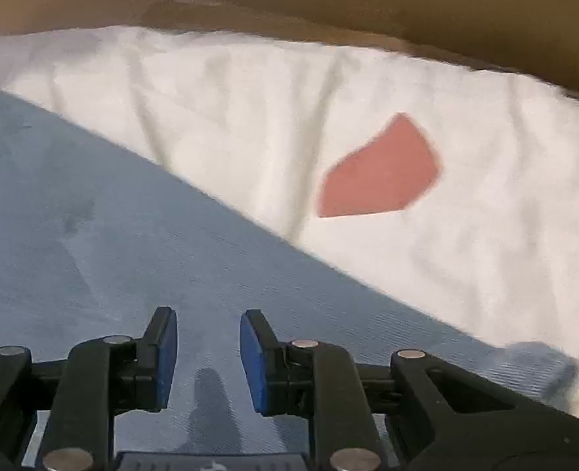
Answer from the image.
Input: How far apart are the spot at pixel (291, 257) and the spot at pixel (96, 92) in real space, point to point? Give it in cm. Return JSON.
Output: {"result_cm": 18.2}
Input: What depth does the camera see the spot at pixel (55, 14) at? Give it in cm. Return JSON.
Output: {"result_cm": 39.8}
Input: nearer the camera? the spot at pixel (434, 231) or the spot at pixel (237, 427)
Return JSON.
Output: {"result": "spot at pixel (237, 427)"}
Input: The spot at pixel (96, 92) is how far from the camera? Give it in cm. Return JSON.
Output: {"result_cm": 30.0}
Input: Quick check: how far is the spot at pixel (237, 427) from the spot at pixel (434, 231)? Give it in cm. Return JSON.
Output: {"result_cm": 13.6}
